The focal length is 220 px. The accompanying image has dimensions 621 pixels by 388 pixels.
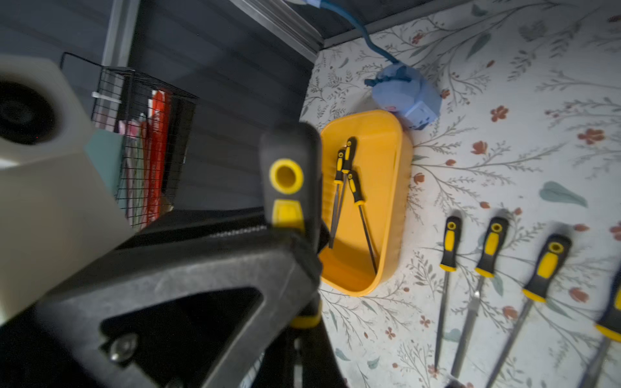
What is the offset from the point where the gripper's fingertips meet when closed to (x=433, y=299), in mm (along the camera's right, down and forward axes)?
(169, 80, 182)

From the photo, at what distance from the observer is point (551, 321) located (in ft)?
0.67

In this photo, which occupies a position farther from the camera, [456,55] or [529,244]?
[456,55]

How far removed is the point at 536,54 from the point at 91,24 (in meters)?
0.62

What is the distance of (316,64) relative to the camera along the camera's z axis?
549 millimetres

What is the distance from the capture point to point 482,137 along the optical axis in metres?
0.27

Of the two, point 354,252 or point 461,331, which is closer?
point 461,331

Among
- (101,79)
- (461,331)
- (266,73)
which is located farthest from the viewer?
(266,73)

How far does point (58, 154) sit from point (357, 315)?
38.5 centimetres

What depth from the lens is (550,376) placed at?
0.20m

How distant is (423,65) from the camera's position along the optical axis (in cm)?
33.9

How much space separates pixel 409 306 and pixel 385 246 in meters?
0.10

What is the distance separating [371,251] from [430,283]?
0.287 feet

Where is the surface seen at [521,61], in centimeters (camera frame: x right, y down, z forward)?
(25.5, -13.8, 25.0)

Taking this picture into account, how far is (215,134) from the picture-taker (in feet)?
1.63

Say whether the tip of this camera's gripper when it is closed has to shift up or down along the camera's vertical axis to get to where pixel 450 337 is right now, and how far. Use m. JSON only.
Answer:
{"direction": "down", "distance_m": 0.113}

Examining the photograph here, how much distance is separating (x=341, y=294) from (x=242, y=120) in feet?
1.37

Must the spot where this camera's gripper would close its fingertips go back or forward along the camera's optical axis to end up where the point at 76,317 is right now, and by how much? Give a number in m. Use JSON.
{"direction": "back", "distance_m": 0.038}

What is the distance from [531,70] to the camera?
0.794 feet

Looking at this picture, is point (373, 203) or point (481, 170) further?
point (373, 203)

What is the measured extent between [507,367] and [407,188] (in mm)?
203

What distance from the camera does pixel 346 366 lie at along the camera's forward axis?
0.35 meters

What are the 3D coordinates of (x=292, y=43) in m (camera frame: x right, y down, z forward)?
(-0.021, -0.349, 0.555)

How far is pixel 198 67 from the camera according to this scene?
0.45 metres

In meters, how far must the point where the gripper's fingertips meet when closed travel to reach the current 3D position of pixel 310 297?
0.05

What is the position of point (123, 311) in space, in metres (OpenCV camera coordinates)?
(-0.046, 0.030, 0.057)

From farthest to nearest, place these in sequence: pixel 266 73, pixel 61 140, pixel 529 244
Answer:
pixel 266 73 → pixel 529 244 → pixel 61 140
